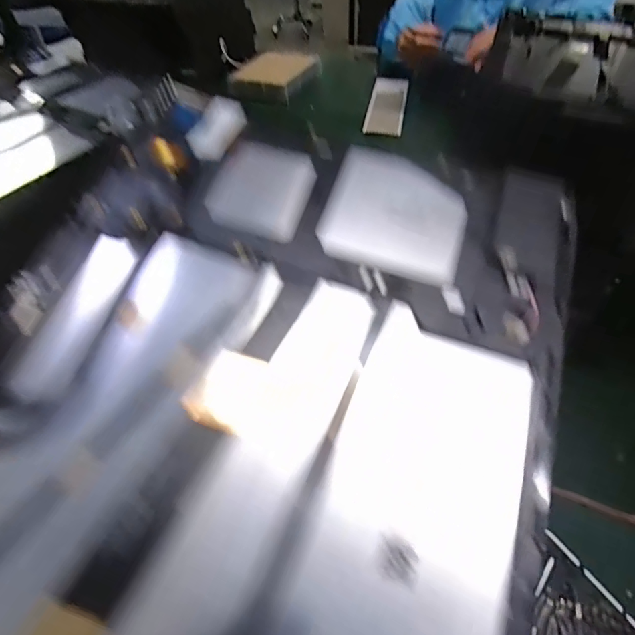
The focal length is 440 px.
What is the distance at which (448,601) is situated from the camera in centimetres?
9.9

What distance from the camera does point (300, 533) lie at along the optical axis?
10.3 centimetres

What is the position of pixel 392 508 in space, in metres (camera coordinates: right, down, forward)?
(0.018, 0.046, 0.107)

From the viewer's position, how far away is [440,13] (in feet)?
4.054

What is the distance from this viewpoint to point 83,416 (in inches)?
4.48

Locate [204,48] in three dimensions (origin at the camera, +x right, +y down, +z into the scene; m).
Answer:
(-0.308, -0.736, 1.209)

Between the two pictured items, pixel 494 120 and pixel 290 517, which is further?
pixel 494 120

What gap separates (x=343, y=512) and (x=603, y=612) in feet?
1.161

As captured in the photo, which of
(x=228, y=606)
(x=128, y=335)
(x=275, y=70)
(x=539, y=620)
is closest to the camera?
(x=228, y=606)

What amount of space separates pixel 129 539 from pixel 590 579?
1.286 feet

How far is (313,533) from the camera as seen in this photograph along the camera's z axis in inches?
4.08

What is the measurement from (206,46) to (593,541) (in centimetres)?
136.1

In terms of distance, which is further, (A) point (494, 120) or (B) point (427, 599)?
(A) point (494, 120)

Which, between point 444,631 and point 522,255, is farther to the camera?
point 522,255

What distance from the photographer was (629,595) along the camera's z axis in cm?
34.1

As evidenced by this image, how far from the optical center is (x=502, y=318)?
0.122m

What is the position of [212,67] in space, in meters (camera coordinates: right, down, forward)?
(-0.293, -0.695, 1.231)

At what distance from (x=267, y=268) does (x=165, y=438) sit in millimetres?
55

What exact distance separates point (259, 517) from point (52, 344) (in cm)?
7.2

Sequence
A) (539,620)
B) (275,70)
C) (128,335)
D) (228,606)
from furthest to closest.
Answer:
1. (275,70)
2. (539,620)
3. (128,335)
4. (228,606)

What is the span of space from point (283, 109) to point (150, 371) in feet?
3.708

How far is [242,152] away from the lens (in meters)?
0.151

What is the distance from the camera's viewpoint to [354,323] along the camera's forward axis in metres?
0.125
